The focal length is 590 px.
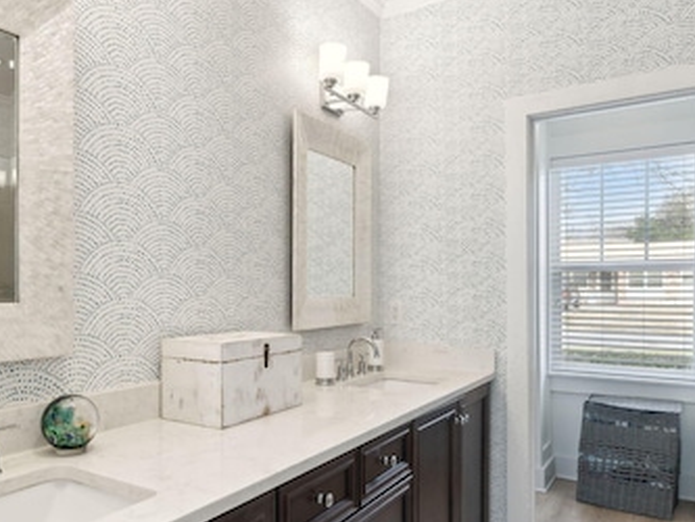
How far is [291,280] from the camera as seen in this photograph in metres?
2.39

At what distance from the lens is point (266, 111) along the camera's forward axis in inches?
90.9

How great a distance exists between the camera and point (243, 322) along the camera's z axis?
212cm

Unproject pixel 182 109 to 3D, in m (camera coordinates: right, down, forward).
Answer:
(-0.54, -0.48, 1.87)

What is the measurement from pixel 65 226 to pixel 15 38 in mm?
454

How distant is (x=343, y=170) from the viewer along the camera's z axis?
2788 millimetres

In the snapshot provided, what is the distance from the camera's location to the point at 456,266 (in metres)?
2.94

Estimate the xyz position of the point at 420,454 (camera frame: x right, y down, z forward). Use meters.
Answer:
(0.24, 0.67, 2.04)

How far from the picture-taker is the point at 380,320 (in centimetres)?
309

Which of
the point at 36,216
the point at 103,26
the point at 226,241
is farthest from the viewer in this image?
the point at 226,241

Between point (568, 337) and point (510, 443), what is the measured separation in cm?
172

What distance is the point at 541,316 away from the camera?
403 cm

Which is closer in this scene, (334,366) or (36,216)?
(36,216)

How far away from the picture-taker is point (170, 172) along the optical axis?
1802 millimetres

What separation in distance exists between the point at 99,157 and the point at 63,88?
0.68 feet

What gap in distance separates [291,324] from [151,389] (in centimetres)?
80

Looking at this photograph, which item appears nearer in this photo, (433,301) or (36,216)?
(36,216)

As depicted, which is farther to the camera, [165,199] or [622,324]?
[622,324]

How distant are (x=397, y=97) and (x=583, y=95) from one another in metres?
0.88

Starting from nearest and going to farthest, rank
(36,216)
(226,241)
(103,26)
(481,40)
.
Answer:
(36,216), (103,26), (226,241), (481,40)

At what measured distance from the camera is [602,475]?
3.65 meters

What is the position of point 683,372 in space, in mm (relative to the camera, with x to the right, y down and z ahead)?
(2076, 721, 3956)

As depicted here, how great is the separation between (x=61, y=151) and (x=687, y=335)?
3.89 metres
